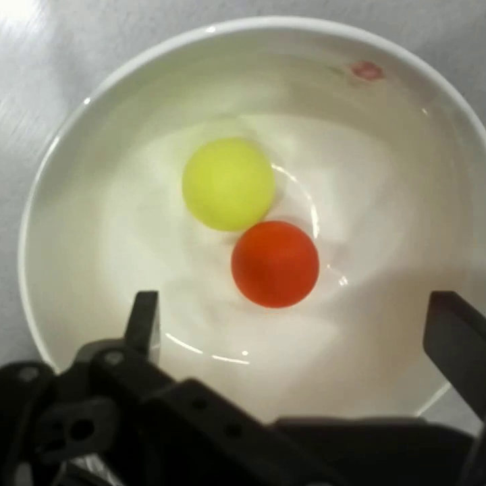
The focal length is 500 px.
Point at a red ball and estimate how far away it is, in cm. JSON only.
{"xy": [275, 264], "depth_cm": 21.4}
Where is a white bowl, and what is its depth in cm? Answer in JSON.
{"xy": [402, 196], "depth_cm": 20.9}
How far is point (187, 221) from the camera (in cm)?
23.6
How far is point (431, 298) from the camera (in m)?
0.155
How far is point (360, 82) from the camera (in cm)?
17.4
